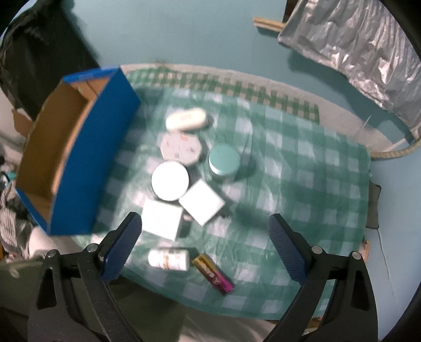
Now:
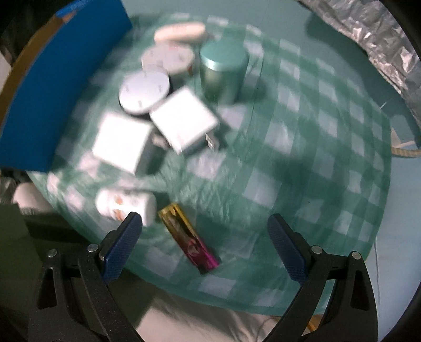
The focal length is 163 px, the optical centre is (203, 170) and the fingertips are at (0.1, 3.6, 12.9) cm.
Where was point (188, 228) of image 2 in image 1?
[212, 268]
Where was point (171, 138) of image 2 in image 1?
[196, 217]
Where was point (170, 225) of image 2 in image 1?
[200, 267]
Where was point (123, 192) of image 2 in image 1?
[168, 251]
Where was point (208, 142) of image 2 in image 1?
[219, 215]
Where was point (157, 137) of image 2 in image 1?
[185, 215]
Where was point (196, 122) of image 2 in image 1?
[210, 205]
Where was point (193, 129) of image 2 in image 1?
[209, 209]
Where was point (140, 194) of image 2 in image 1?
[180, 251]
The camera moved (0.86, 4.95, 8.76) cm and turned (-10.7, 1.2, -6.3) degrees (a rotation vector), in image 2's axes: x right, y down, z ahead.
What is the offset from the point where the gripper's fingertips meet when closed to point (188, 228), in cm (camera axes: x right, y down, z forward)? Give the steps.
Match in image 1: (212, 268)
Lens distortion: too large to triangulate
Estimated depth ≈ 15.1 cm
Right of the camera ≈ -1.5 cm
Down from the camera ≈ 5.7 cm
Offset = (right, down, depth) - fingertips = (-1.5, 5.7, 15.1) - (0.1, 3.6, 12.9) = (-1.6, 2.1, 2.2) cm
Is that point where the fingertips would close? no
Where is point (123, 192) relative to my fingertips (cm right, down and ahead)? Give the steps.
Match in image 1: (168, 251)
Lens distortion: noticeable, but triangulation still works here
With the camera's turn undone = (168, 251) rotated by (10.7, -1.2, 6.3) degrees = (160, 212)
Shift in x = 160 - 123 = 37 px
Pixels from centre = 160 - 203 = -43 px
Depth = (focal length × move right - pixels from centre × move ahead) / shift = (163 × 0.86 - (-43) × 8.76) / 37 = (140.18 - (-376.68)) / 37 = 516.86 / 37 = 14.0 cm
Right of the camera ≈ -7.6 cm
Down from the camera ≈ 2.1 cm
Offset = (right, down, depth) - fingertips = (-7.6, 2.1, 14.0) - (0.1, 3.6, 12.9) = (-7.7, -1.5, 1.1) cm
Is that point where the fingertips would close? no
